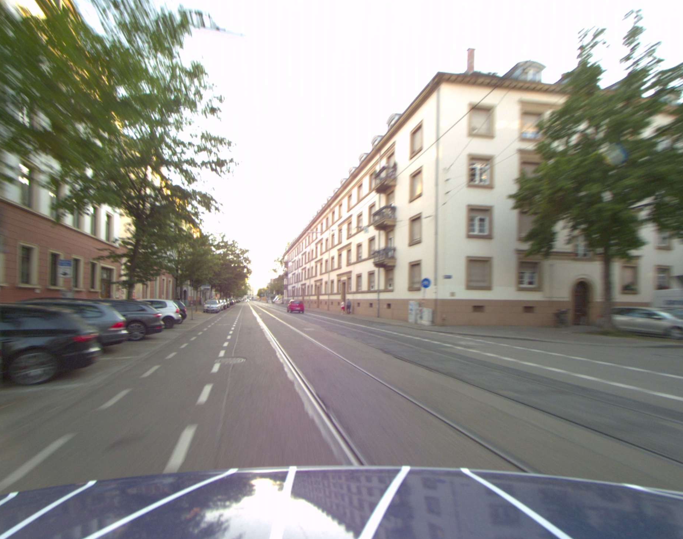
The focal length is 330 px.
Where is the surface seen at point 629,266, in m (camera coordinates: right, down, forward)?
(18.96, -0.02, 25.62)

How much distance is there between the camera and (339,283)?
43.5 m

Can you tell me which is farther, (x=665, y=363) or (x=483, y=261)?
(x=483, y=261)

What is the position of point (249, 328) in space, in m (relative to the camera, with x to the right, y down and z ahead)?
(-5.04, 3.19, 17.27)

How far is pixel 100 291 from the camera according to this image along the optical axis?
19.7 m

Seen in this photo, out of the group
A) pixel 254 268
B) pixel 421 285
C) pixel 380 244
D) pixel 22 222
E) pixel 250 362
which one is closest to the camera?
pixel 250 362

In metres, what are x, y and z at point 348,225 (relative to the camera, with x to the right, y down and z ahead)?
(0.45, -5.01, 40.28)

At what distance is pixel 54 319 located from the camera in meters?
5.61

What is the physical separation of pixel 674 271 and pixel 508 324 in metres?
14.5

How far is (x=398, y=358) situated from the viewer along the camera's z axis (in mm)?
9709

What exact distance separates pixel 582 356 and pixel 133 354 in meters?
14.0

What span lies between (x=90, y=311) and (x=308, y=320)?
1675cm

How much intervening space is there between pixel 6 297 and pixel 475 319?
2393 cm

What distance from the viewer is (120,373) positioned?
685 cm

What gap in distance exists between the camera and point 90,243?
1868cm

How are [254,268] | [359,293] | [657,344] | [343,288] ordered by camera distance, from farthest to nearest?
[254,268], [343,288], [359,293], [657,344]

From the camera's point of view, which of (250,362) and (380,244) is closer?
(250,362)

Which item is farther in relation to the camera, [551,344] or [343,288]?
[343,288]

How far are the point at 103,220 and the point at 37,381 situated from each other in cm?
1946

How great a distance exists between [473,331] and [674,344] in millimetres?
7557

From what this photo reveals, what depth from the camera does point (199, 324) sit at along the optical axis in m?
20.1

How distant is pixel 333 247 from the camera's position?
4617 centimetres

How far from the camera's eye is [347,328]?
1879 cm
